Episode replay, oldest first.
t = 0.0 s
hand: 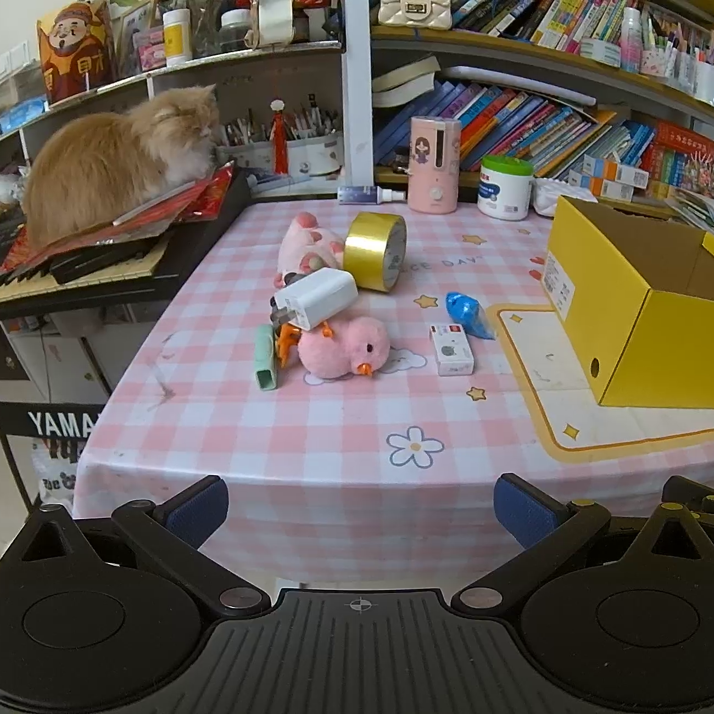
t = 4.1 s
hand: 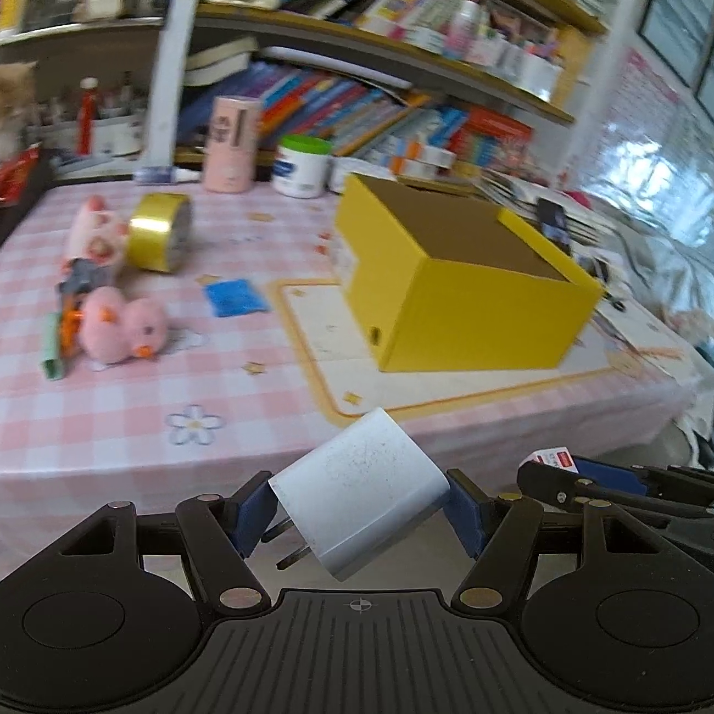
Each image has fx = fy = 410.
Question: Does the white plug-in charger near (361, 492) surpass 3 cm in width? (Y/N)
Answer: Y

